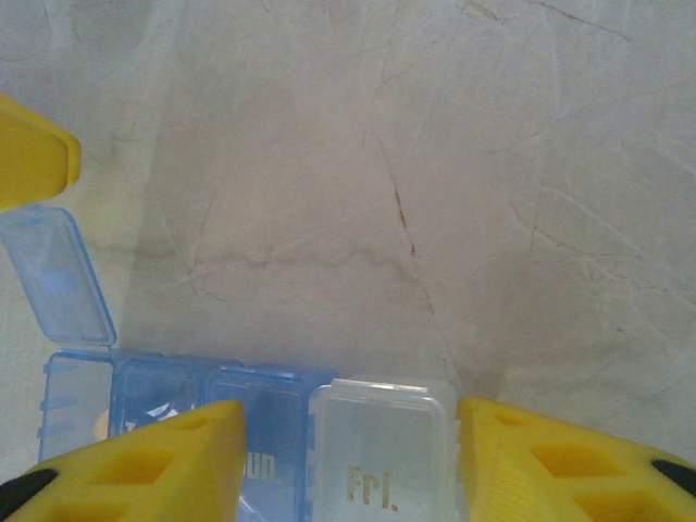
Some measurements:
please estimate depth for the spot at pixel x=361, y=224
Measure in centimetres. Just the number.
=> 11.3
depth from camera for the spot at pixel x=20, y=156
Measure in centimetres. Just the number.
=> 12.7
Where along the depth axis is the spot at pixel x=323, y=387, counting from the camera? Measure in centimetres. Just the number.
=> 8.8
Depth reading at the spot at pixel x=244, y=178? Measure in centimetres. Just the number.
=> 12.8
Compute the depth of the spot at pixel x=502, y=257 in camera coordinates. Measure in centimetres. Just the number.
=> 9.9
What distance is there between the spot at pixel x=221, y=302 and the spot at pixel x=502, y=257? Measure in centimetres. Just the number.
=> 8.0
